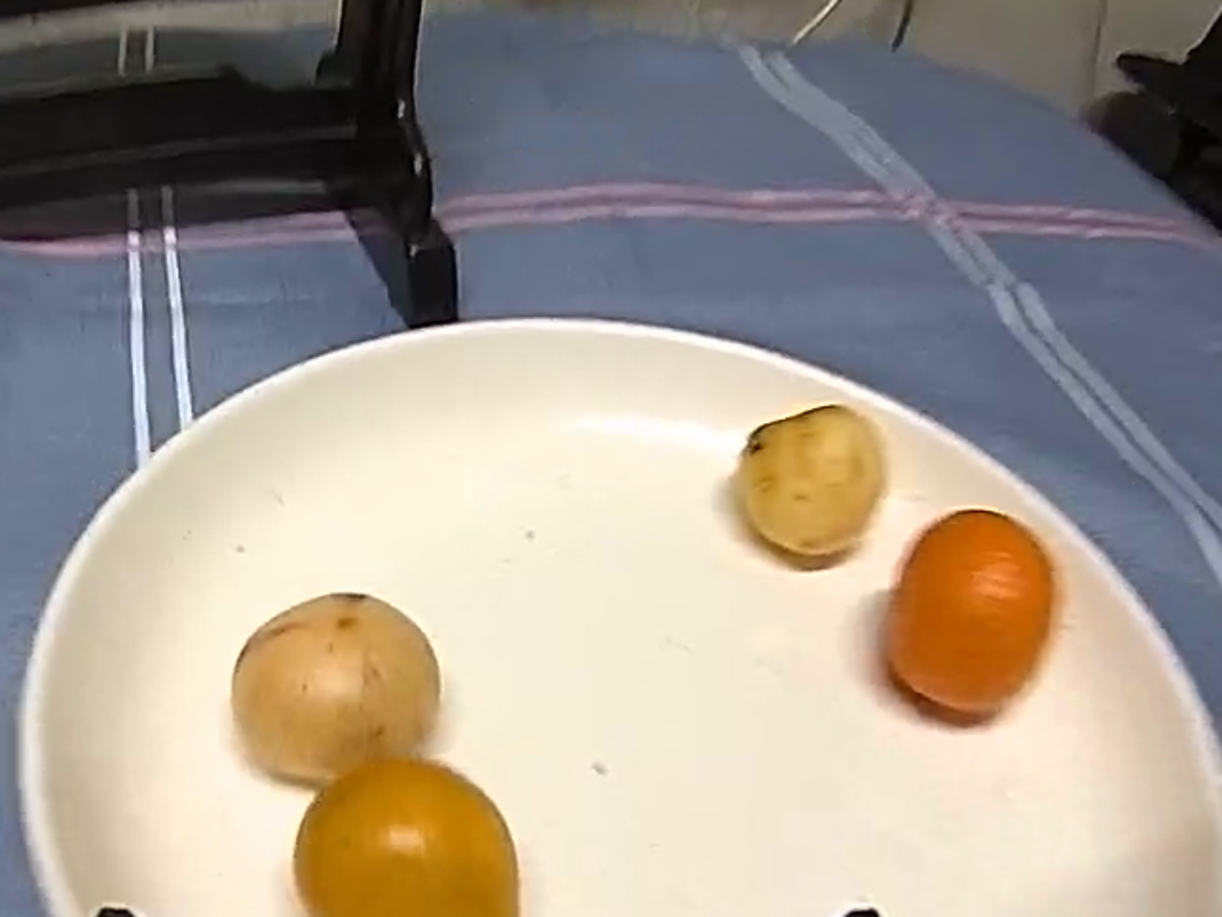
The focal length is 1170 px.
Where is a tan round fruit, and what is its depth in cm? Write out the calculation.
Location: (340, 680)
Edges: (233, 720), (432, 652)
Span in pixels = sqrt((432 - 233)^2 + (720 - 652)^2) = 210 px
True span: about 4.1 cm
Depth = focal length * true span / span in pixels = 1170 * 4.1 / 210 = 22.8 cm
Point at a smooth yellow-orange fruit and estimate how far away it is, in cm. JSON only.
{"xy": [403, 853], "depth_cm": 18.5}
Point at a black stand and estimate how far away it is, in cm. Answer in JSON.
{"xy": [202, 141], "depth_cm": 36.8}
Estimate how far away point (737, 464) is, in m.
0.312
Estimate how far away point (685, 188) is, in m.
0.431
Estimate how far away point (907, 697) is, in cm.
26.7
